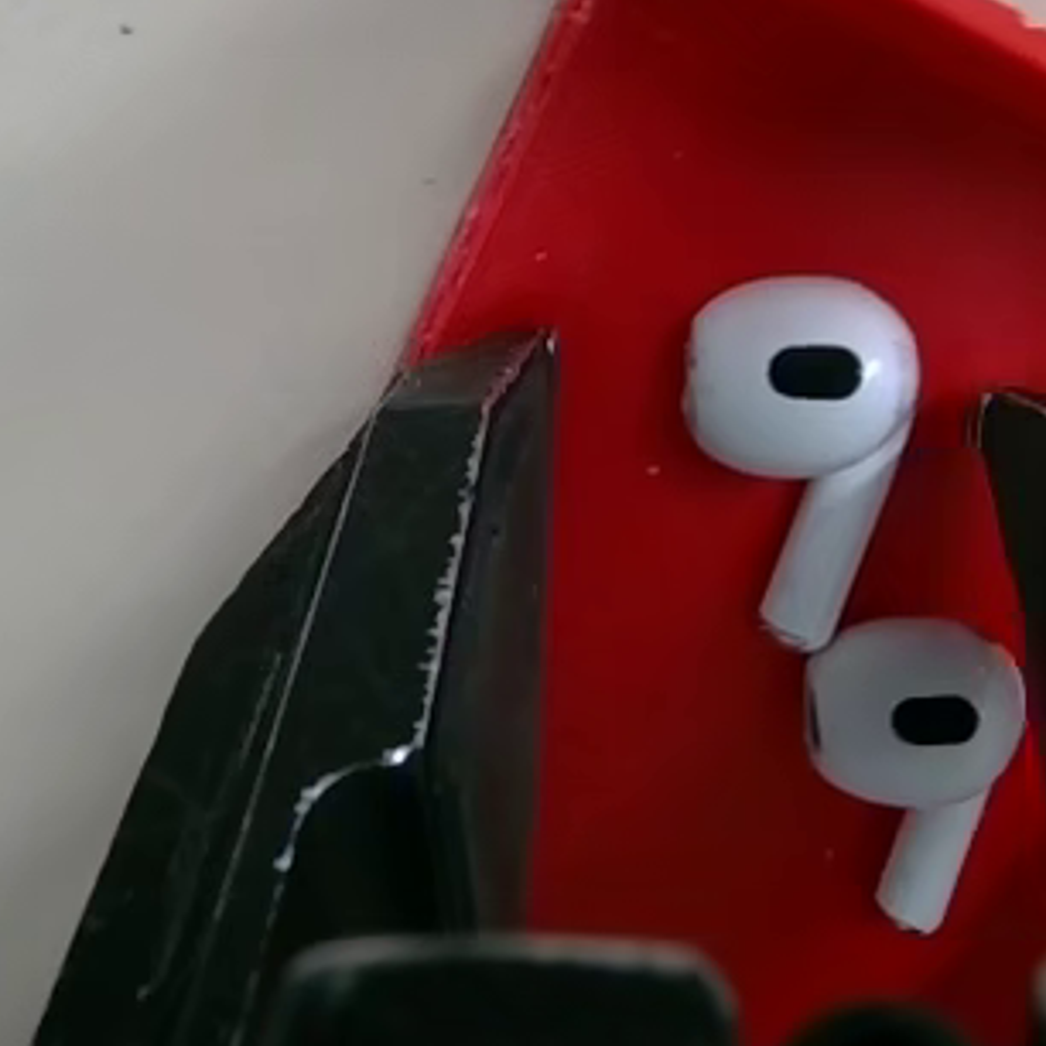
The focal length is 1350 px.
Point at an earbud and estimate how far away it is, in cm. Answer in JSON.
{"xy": [801, 391], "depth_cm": 9.6}
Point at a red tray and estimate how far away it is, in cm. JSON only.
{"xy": [760, 97], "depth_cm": 9.8}
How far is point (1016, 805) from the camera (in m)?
0.111
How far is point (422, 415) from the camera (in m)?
0.089
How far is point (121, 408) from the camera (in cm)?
9.7
